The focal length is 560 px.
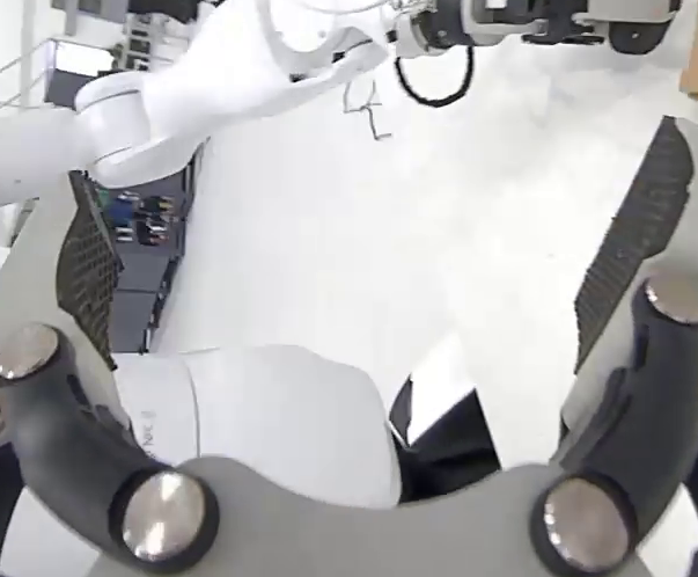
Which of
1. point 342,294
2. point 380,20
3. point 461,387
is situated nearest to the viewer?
point 380,20

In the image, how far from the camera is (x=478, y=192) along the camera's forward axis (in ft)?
1.601

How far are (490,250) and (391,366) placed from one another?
1.457 metres

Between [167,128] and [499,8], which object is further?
[167,128]

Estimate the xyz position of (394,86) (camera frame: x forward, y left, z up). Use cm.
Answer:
(63.3, -5.0, 23.7)

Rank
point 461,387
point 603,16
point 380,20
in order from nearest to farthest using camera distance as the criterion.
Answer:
point 603,16 < point 380,20 < point 461,387

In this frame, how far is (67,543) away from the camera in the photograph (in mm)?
429

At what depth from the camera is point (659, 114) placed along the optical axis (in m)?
0.324

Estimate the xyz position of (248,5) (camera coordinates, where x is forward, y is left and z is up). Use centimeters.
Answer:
(41.4, 8.5, 22.3)

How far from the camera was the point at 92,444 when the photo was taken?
7.6 centimetres

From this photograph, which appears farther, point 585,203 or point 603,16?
point 585,203

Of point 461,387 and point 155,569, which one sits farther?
point 461,387

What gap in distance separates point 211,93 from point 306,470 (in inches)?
12.87

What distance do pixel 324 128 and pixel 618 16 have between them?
2384 millimetres

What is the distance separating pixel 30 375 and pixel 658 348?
3.29 inches

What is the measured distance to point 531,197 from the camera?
16.98 inches

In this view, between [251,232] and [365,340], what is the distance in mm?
1567

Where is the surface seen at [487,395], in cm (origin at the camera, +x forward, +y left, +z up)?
(48.2, -11.3, -8.7)

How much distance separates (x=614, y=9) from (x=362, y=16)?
0.173 m

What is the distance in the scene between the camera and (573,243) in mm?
395

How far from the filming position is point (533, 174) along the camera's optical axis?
0.428 metres

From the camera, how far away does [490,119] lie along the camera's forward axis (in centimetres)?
47.4

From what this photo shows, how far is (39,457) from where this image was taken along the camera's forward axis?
0.247ft
